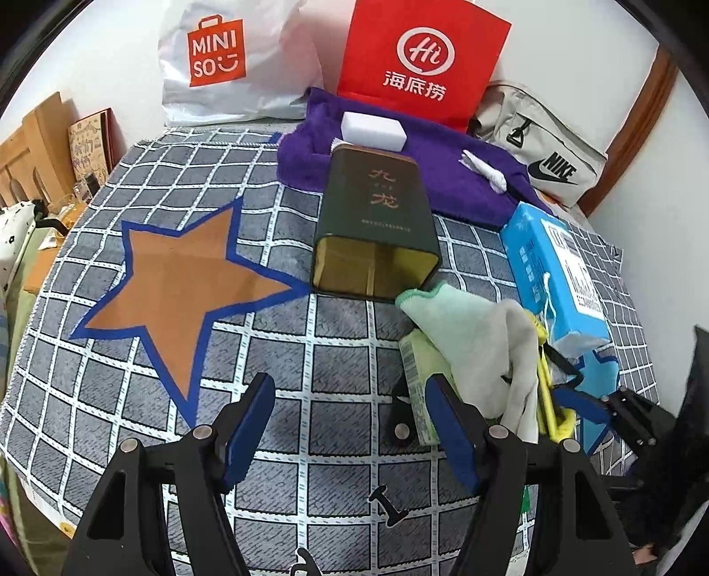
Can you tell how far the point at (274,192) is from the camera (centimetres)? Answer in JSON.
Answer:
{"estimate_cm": 23.8}
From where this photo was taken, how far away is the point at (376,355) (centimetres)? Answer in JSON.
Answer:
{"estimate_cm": 18.2}
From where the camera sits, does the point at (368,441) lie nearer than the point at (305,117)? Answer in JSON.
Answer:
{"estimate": true}
